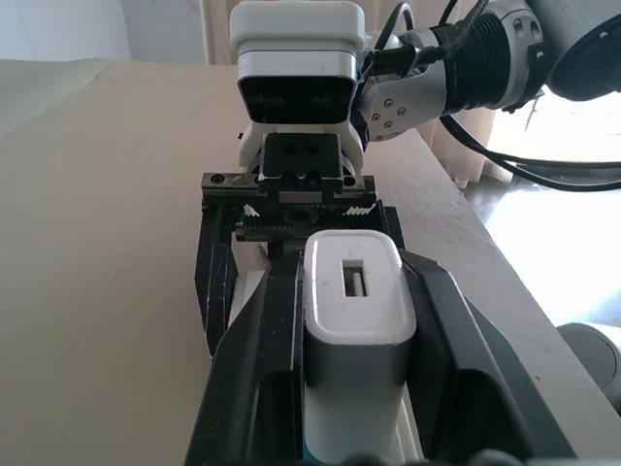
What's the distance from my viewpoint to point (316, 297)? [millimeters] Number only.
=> 79
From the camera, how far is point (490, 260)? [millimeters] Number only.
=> 229
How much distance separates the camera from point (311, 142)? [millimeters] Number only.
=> 180
